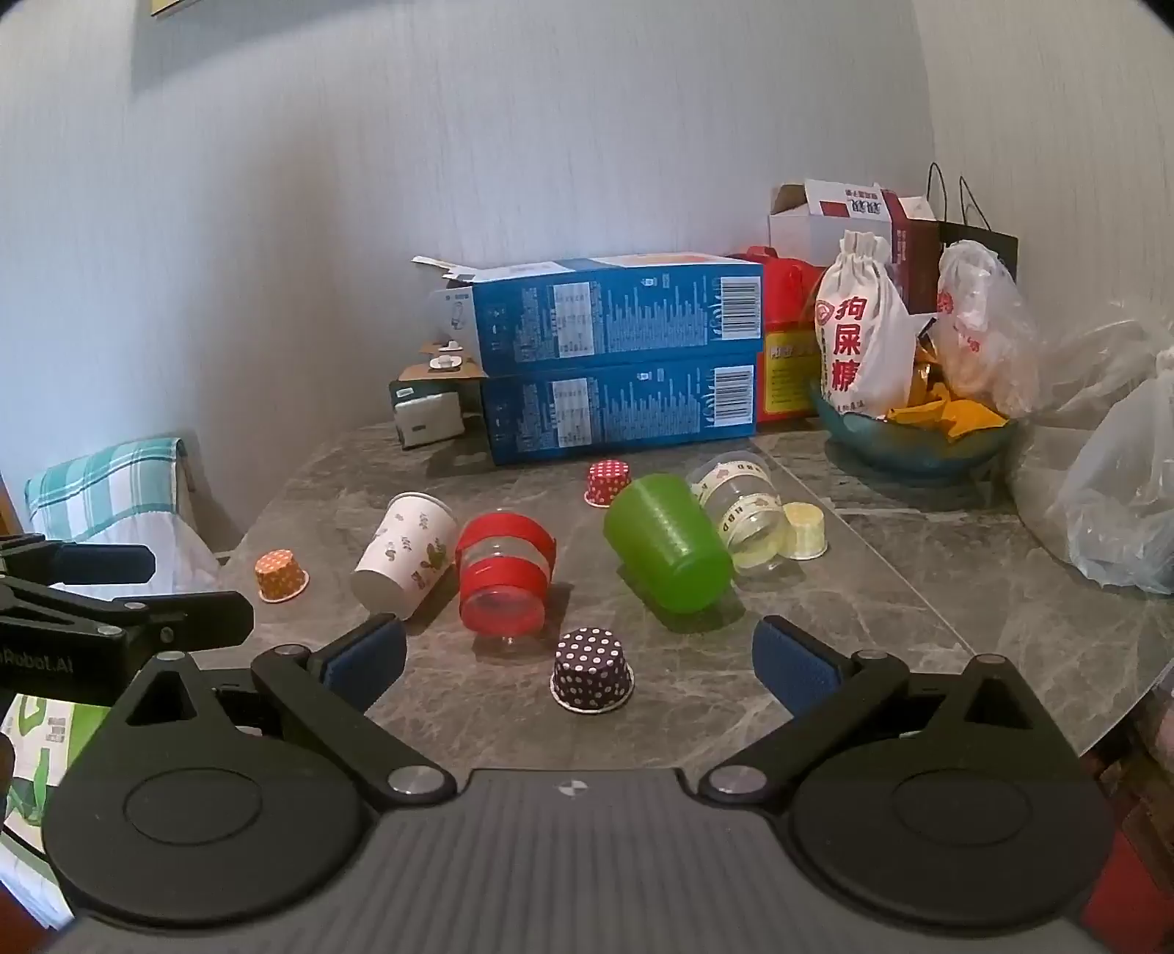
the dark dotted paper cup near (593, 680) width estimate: 4.5 cm
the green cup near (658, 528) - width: 6.6 cm
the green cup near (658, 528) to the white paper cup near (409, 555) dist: 17.4 cm
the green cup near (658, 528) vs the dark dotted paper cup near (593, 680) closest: the dark dotted paper cup
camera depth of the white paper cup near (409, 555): 37.3 cm
